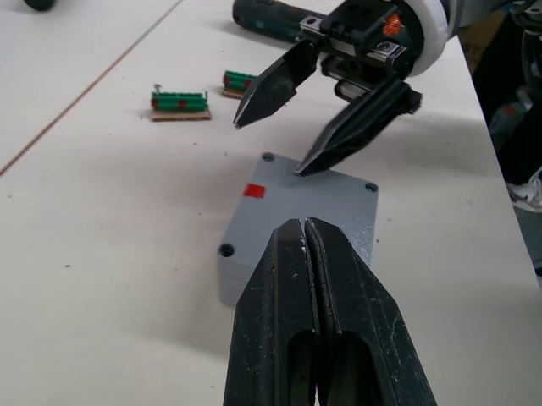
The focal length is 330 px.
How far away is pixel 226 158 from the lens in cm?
26.1

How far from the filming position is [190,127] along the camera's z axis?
28.3 centimetres

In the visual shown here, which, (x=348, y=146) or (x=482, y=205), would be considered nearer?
(x=348, y=146)

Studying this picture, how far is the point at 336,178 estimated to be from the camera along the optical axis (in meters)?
0.184

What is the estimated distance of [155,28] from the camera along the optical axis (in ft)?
1.287

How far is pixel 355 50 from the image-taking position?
0.613 feet

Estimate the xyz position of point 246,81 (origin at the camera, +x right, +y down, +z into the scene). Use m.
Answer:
(-0.025, -0.114, 0.312)

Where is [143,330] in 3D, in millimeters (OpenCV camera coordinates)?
(-69, 69, 176)

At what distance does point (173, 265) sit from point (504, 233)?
239mm

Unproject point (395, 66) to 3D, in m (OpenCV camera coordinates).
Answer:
(0.065, -0.072, 0.175)

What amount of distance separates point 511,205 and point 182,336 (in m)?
0.269

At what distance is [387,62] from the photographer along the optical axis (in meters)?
0.175

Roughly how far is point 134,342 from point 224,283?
5.8cm

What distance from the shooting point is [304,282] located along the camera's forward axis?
0.217 feet

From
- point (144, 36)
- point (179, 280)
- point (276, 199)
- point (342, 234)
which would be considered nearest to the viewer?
point (342, 234)

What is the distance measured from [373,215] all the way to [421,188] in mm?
118

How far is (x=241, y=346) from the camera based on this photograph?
5.7 centimetres

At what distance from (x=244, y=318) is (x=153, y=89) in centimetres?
30.4

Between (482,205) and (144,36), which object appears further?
(144,36)

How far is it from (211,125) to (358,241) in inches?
7.06

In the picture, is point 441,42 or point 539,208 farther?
point 539,208

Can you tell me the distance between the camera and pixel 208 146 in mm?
269

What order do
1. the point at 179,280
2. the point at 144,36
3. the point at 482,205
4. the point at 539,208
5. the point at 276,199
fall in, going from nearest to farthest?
the point at 276,199, the point at 179,280, the point at 482,205, the point at 144,36, the point at 539,208
